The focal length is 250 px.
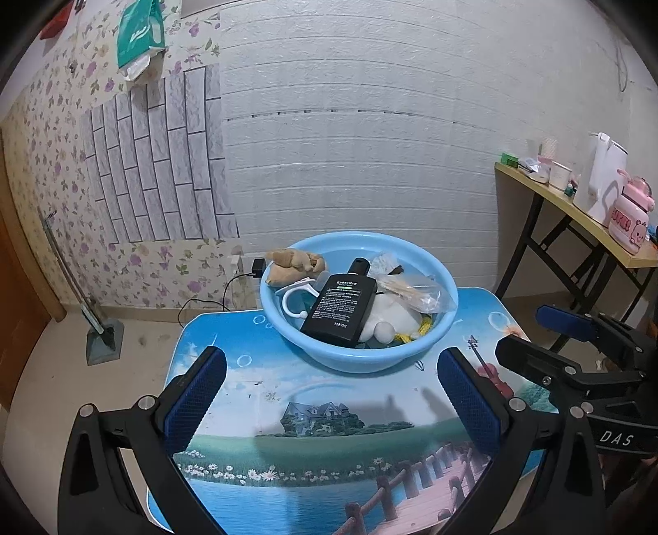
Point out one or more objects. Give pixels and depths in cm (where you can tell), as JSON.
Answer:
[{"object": "blue basin", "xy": [287, 329], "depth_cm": 24.8}, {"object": "printed table", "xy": [329, 453], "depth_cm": 22.3}, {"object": "side table", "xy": [576, 210]}, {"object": "white plush", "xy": [391, 321], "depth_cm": 27.7}, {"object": "black bottle", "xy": [339, 307], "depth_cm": 26.3}, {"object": "clear crumpled bag", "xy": [411, 290]}]

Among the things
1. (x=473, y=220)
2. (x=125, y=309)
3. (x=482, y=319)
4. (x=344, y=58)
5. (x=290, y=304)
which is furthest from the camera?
(x=125, y=309)

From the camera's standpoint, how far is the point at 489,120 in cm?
58.9

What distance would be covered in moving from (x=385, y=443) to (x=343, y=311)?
15.8 centimetres

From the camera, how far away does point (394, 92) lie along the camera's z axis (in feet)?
1.85

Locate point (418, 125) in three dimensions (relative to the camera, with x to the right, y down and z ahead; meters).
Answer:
(0.260, -0.438, 0.623)

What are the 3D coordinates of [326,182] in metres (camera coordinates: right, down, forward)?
(-0.014, -0.277, 0.734)

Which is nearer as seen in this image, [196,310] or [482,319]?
[482,319]

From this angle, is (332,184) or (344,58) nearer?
(344,58)

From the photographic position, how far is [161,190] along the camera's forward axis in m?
0.69

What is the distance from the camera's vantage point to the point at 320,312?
26.2 centimetres

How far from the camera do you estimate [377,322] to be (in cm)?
26.7

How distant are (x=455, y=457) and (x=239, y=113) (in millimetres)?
859

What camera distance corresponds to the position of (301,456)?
220mm

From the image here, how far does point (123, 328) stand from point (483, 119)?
1819 millimetres

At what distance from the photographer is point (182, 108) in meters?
0.54

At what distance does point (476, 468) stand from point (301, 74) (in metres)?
0.87

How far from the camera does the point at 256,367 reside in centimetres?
31.7
